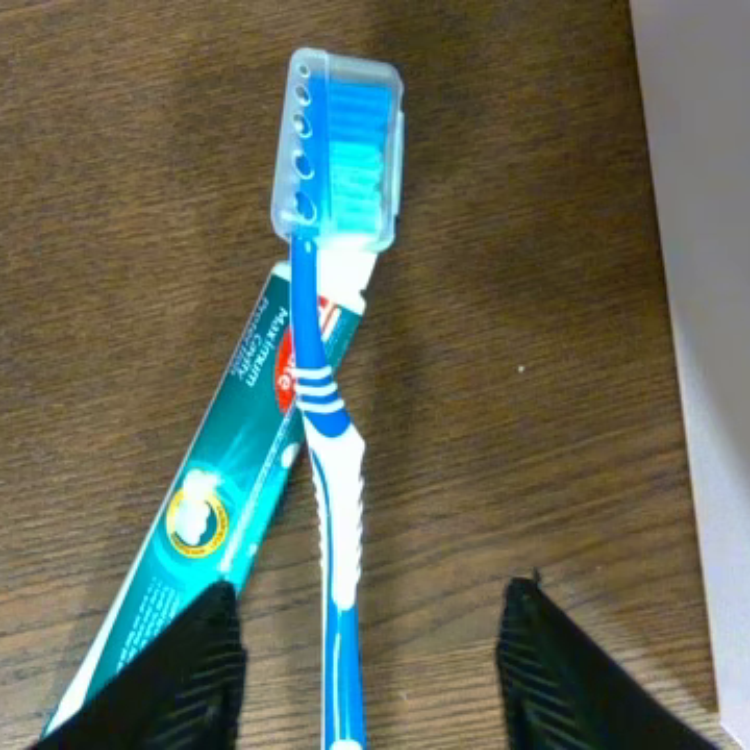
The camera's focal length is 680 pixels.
> To keep the toothpaste tube at (x=205, y=534) from colliding with the toothbrush at (x=340, y=144), which sideways direction in the image should it not be moved, left or right?
[A] right
[B] left
[A]
> From the camera's view, does putting your hand on the right side of the toothbrush at (x=340, y=144) and pushing move the toothbrush at (x=340, y=144) toward the toothpaste tube at (x=205, y=534)?
[A] yes
[B] no
[A]
> Rotating the picture 90 degrees counterclockwise, which would sit farther left, the toothbrush at (x=340, y=144) or the toothpaste tube at (x=205, y=534)?
[A] the toothpaste tube
[B] the toothbrush
[B]
